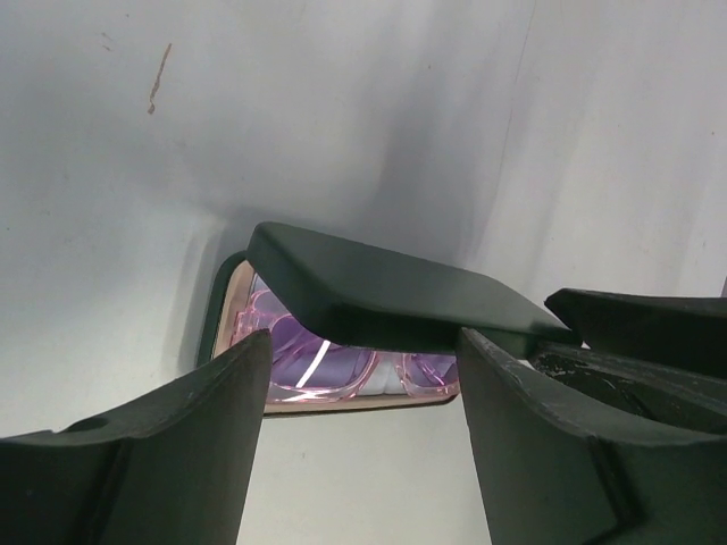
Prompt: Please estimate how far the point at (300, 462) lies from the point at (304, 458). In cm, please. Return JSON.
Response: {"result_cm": 0.3}

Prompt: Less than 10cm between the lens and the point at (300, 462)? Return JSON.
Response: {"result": false}

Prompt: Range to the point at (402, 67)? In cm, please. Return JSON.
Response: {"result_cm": 21.9}

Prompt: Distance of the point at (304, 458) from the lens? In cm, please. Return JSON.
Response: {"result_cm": 22.6}

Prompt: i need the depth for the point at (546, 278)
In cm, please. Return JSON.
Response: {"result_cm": 34.6}

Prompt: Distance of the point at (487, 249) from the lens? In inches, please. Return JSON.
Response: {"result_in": 11.4}

